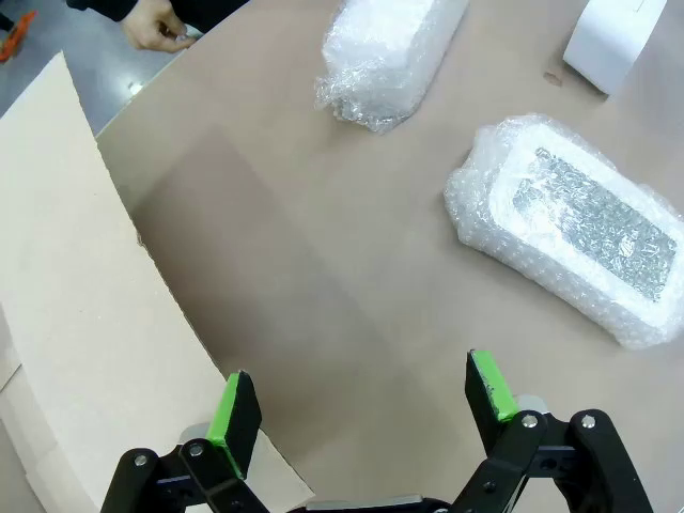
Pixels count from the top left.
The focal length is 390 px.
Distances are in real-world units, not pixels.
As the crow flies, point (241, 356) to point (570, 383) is 8.8 inches.
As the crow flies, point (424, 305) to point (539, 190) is 3.9 inches.
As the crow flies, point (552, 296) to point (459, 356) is 2.9 inches.
